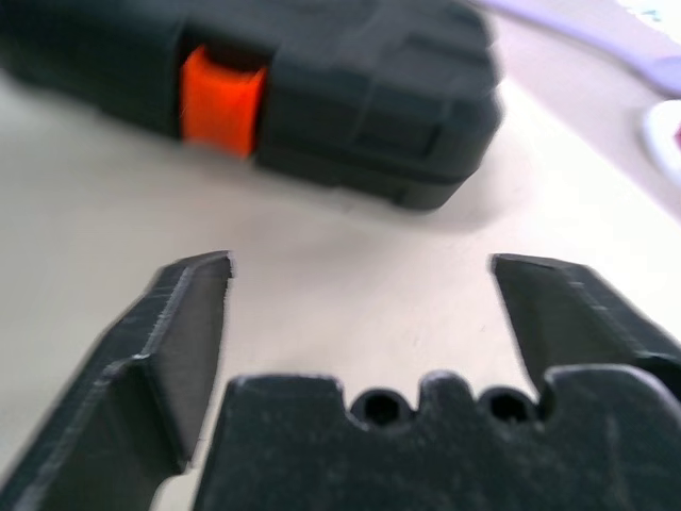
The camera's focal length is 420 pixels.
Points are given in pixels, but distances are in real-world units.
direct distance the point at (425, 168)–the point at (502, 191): 0.06 m.
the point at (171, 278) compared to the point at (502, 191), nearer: The point at (171, 278).
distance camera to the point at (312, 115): 0.17 m.
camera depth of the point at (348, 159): 0.18 m.
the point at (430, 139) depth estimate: 0.17 m.
